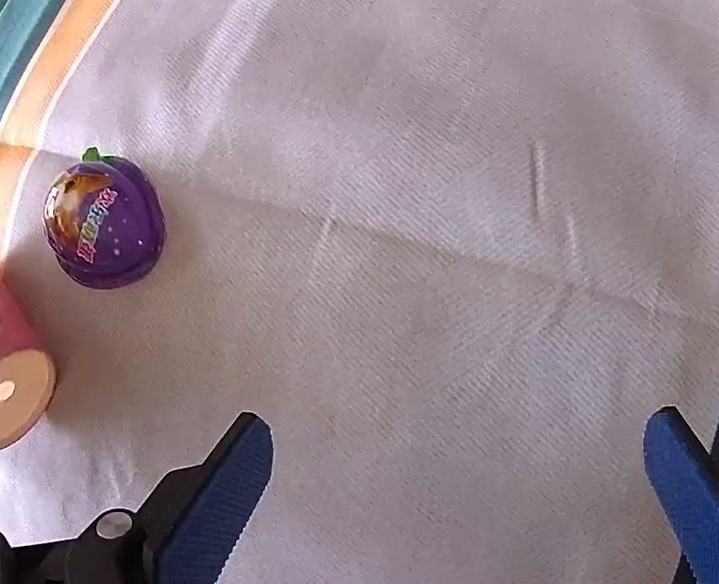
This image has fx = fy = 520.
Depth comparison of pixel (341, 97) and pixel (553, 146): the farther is pixel (341, 97).
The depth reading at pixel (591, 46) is 157 mm.
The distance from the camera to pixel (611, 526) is 130 mm.
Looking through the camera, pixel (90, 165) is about 191 mm away.
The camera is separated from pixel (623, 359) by 137 mm.
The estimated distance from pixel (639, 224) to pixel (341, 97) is 112 mm.
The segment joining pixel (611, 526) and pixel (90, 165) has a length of 229 mm.
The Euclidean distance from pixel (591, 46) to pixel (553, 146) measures 45 mm.
